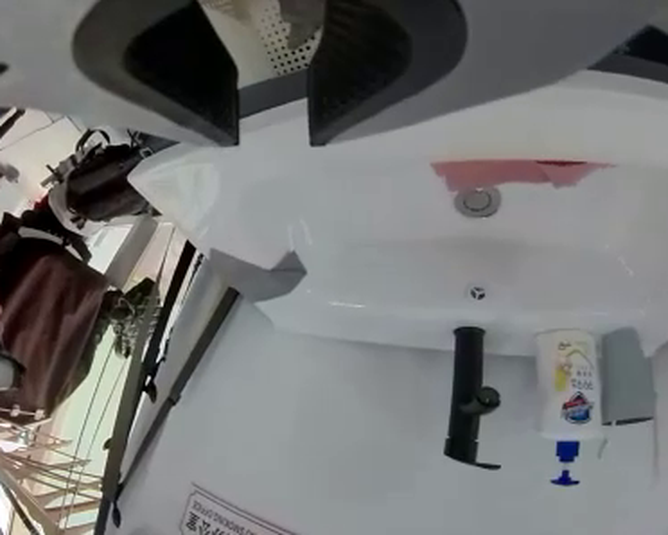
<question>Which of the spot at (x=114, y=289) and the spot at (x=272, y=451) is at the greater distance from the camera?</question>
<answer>the spot at (x=114, y=289)</answer>
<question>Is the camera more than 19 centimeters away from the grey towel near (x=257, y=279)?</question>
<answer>yep</answer>
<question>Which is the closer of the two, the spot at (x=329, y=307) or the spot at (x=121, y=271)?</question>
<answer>the spot at (x=329, y=307)</answer>
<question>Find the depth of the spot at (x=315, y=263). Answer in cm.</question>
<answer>40.5 centimeters</answer>
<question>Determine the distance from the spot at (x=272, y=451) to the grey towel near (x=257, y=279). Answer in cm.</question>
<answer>32.7 centimeters</answer>
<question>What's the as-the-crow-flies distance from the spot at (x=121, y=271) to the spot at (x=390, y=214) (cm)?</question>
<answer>150.7 centimeters</answer>
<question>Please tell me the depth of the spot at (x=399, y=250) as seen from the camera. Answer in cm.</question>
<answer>41.7 centimeters</answer>
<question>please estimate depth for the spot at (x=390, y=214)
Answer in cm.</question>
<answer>39.5 centimeters</answer>
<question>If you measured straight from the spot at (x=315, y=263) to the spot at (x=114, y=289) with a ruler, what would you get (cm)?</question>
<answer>113.4 centimeters</answer>
